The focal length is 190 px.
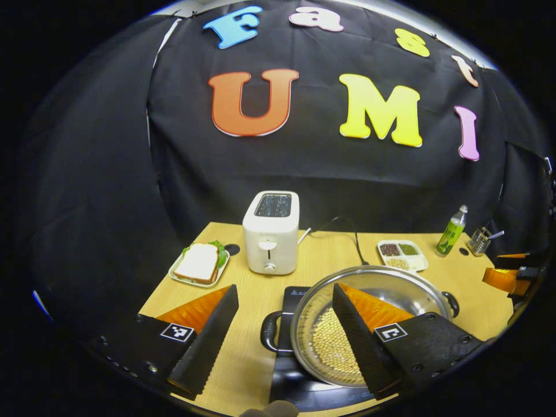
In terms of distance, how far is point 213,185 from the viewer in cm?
65.4

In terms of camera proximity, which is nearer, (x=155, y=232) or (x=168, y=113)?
(x=168, y=113)

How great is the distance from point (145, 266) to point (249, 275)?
48.8cm

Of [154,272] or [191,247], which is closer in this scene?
[191,247]

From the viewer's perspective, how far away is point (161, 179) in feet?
2.06

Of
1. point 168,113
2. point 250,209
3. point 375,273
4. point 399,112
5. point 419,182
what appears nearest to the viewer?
point 375,273

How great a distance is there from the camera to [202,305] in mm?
103

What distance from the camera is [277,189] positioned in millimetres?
648

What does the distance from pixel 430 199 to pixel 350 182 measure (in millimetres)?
411

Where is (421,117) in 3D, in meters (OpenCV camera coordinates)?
(0.534, -0.398, 0.462)

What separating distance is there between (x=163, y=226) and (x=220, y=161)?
0.39m

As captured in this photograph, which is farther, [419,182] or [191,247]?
[419,182]

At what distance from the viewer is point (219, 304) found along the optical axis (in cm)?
10.6

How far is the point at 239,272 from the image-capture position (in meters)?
0.42

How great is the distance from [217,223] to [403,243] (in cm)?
64.1

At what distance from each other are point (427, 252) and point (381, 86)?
0.67 meters

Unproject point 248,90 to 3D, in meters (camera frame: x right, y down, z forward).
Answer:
(-0.103, -0.442, 0.489)

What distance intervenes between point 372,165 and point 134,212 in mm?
879

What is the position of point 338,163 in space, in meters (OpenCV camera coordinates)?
(0.204, -0.175, 0.591)

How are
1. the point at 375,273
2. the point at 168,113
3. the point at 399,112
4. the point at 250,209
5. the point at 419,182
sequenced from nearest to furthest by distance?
the point at 375,273, the point at 250,209, the point at 399,112, the point at 168,113, the point at 419,182

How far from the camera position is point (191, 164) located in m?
0.62

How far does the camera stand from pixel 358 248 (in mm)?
508

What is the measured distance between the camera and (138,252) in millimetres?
540
